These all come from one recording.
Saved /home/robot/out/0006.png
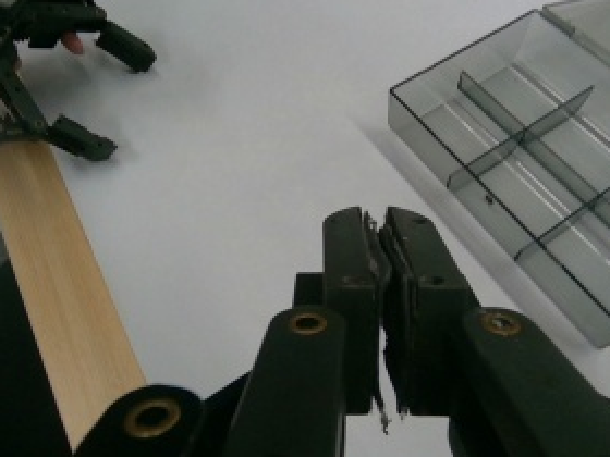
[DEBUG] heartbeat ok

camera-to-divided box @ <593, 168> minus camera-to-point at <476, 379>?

23.0 centimetres

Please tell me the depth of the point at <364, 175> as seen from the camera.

31.2 centimetres

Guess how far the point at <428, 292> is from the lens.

7.4 centimetres

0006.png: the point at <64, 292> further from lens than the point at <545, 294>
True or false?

true

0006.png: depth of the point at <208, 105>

35.4 centimetres

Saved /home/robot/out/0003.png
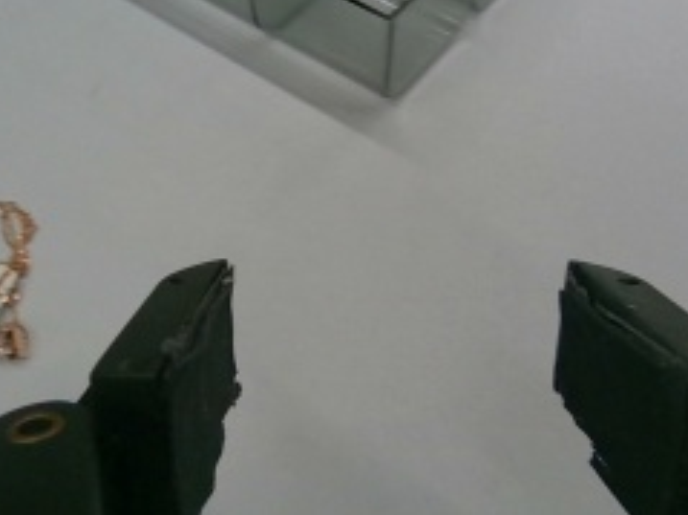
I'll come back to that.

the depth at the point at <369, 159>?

23.0 centimetres

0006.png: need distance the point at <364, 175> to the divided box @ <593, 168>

14.7 centimetres

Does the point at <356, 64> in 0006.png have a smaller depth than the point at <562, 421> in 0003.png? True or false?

false

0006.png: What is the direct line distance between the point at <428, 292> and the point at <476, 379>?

1.6 centimetres

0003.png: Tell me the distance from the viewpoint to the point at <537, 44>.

25.9 centimetres

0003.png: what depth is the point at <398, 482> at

17.5 centimetres

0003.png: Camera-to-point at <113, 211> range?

22.0 centimetres

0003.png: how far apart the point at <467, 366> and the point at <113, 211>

13.2 centimetres

